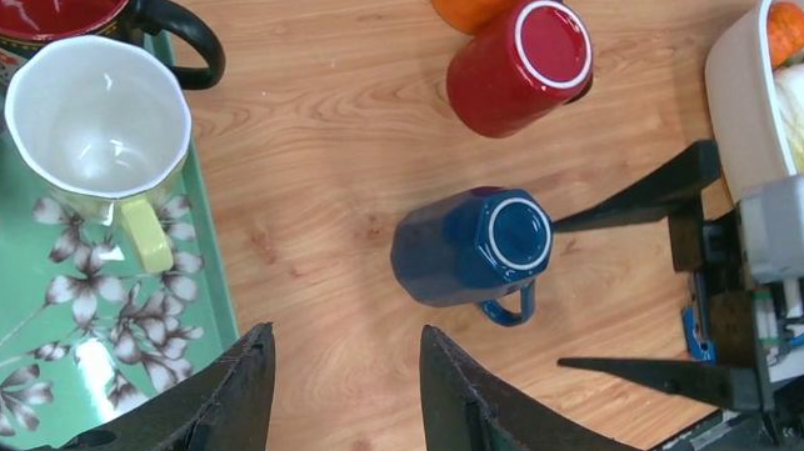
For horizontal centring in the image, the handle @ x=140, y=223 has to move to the right.
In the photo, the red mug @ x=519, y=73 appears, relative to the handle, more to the right.
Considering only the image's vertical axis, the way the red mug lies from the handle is up.
